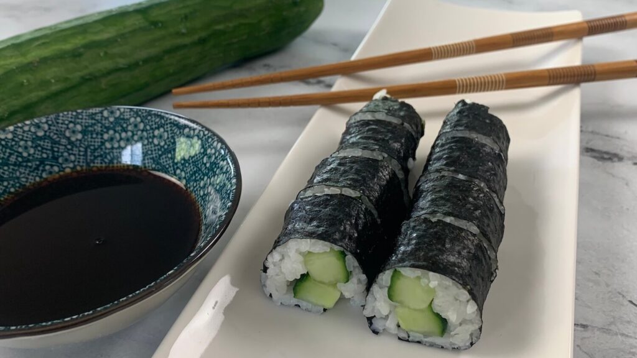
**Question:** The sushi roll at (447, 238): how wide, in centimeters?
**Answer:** Approx. 3.0 cm

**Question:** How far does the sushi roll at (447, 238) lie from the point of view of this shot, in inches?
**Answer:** Approx. 10.1 in

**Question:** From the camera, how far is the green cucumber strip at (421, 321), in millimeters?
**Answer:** Approx. 254 mm

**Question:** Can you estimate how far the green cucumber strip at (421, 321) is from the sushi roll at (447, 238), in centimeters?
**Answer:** Approx. 2.6 cm

